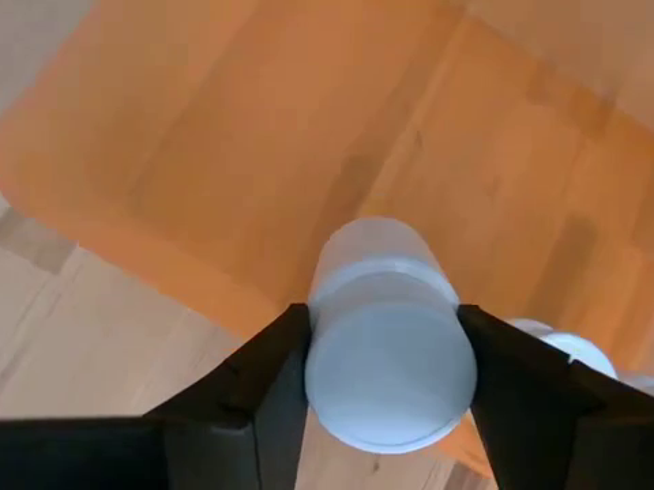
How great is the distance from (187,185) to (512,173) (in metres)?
0.150

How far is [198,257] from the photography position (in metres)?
0.189

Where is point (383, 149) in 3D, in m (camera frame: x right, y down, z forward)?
(0.026, -0.044, 0.203)

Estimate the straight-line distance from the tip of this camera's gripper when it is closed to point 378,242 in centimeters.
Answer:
2.0

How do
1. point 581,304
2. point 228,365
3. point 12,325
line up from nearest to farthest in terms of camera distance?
point 228,365, point 12,325, point 581,304

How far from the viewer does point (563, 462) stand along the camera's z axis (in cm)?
6.0

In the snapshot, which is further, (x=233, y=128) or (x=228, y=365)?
(x=233, y=128)

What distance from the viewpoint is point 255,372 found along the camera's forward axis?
71 millimetres

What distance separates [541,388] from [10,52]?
0.775 ft

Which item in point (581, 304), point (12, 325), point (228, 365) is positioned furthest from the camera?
point (581, 304)

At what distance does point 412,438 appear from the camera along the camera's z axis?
0.088 m

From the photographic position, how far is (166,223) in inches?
7.46

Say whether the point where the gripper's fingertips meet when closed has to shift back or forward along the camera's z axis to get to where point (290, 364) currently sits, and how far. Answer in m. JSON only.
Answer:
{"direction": "back", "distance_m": 0.030}

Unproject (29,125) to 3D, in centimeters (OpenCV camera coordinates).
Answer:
(-12.5, -5.0, 19.0)

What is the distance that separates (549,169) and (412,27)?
96 millimetres

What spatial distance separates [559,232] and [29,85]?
247 mm

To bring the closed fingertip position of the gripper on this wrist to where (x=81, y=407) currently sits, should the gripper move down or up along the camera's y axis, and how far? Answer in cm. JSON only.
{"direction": "down", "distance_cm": 4.6}

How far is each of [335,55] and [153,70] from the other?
82mm

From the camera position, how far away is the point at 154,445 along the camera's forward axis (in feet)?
0.116

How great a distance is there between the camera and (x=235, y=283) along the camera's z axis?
189mm

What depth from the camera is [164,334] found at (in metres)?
0.184

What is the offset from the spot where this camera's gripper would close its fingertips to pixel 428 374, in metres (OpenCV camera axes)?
(0.004, 0.007, -0.022)

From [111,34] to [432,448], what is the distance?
230 mm

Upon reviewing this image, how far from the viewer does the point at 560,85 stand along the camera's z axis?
0.216m

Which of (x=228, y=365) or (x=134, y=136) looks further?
(x=134, y=136)

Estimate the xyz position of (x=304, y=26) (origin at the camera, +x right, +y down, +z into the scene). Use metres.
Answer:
(-0.010, -0.103, 0.207)
